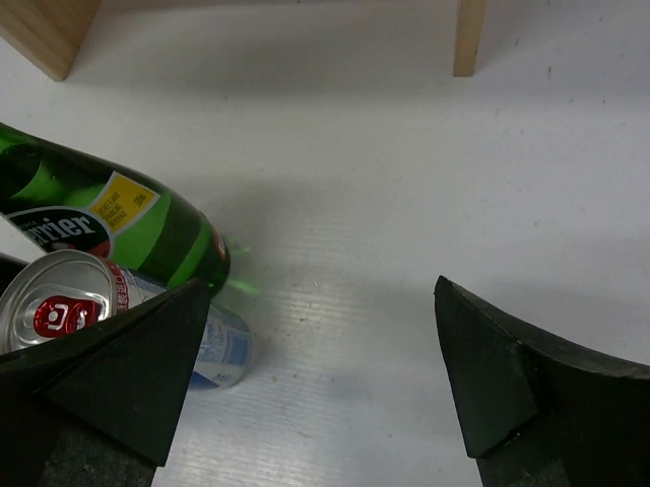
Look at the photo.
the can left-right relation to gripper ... left
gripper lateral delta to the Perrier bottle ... left by 4.2 inches
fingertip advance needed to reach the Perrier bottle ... 1.5 inches
